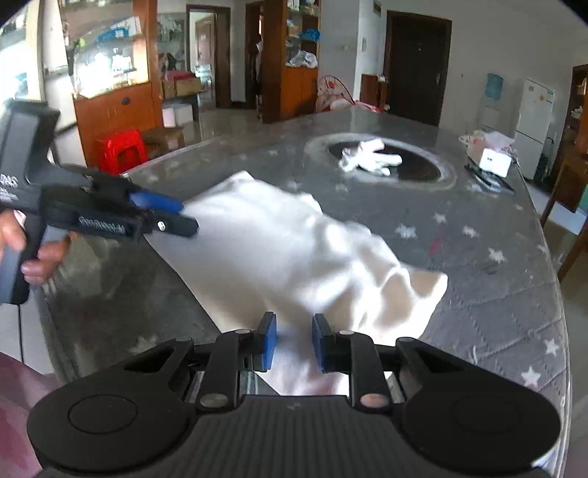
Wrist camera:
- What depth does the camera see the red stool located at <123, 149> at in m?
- 1.48m
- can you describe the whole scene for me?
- a rumpled white cloth is spread over a dark grey table with a star pattern, with black grippers at the bottom and left of the view. a few other things sit toward the far end of the table, including a small white bundle and a white box. behind it is a room with wooden cabinets, doorways and pale walls.
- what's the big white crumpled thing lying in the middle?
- it looks like a piece of white cloth.
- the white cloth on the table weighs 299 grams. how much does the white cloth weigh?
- 299 grams
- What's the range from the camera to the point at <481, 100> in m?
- 2.69m
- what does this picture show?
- a gripper with blue-tipped fingers is reaching toward a crumpled white cloth on a dark table, with another gripper held in from the left.
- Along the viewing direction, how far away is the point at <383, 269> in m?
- 0.21m
